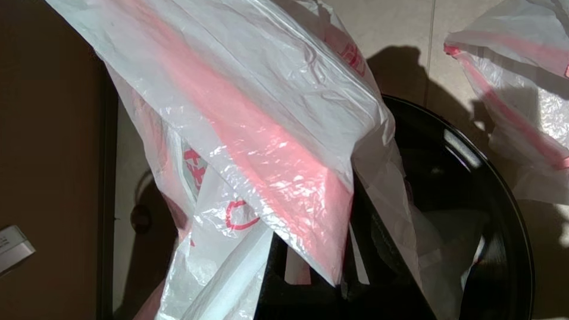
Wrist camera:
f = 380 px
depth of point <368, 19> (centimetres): 53.1
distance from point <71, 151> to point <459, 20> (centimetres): 71.4
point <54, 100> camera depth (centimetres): 72.5
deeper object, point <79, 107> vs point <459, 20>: point <79, 107>
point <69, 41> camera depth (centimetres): 74.2
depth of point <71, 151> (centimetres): 75.7
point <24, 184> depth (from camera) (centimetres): 68.8
